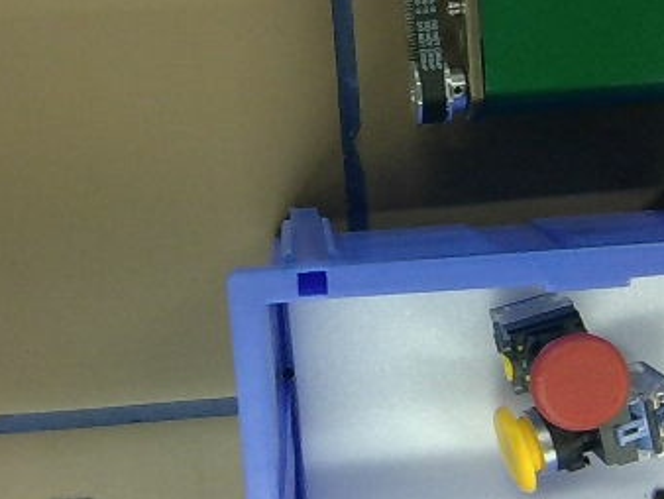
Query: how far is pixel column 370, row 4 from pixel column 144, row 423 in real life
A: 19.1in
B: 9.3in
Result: B: 9.3in
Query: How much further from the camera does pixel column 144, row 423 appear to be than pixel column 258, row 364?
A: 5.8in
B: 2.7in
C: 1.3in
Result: A: 5.8in
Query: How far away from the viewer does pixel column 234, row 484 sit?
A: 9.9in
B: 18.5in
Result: B: 18.5in
